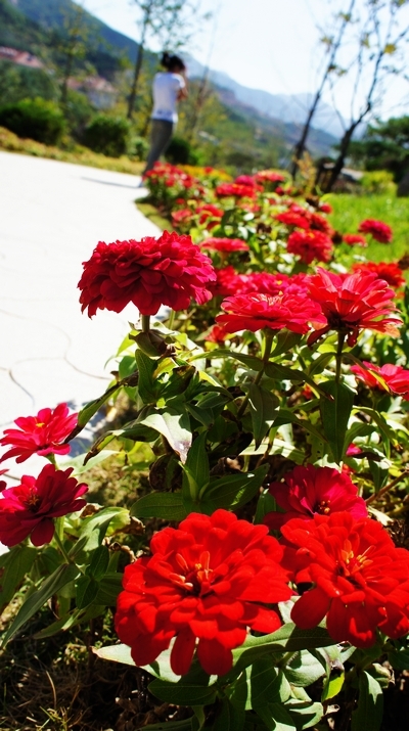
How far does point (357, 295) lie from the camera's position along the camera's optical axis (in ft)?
2.86

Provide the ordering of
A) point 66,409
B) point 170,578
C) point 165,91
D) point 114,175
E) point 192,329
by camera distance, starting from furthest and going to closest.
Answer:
point 114,175
point 165,91
point 192,329
point 66,409
point 170,578

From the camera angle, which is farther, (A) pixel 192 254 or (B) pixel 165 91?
(B) pixel 165 91

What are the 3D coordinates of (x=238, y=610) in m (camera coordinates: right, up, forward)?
(0.03, -0.23, 0.51)

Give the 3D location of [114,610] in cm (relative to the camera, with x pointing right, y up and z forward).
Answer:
(-21, -56, 122)

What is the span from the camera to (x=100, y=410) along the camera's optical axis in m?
2.10

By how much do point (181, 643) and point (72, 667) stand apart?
77 cm

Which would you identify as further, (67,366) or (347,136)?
(347,136)

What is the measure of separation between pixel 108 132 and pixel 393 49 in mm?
9274

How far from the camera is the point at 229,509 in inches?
33.6

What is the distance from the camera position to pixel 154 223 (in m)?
5.65

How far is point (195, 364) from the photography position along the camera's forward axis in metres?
1.07

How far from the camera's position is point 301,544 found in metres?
0.59

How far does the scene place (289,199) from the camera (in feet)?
12.6

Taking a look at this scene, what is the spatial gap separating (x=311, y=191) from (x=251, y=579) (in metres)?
4.12

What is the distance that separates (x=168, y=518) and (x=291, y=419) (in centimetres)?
30

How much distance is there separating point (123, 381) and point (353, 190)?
17.8 metres

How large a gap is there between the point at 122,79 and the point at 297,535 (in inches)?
1068

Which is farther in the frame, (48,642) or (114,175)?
(114,175)

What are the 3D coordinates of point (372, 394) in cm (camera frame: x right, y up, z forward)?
(39, -7, 122)

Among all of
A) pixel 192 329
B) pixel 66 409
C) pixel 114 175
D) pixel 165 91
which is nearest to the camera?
pixel 66 409

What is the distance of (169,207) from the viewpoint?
6.43 metres

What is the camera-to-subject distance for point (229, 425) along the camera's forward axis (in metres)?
1.04
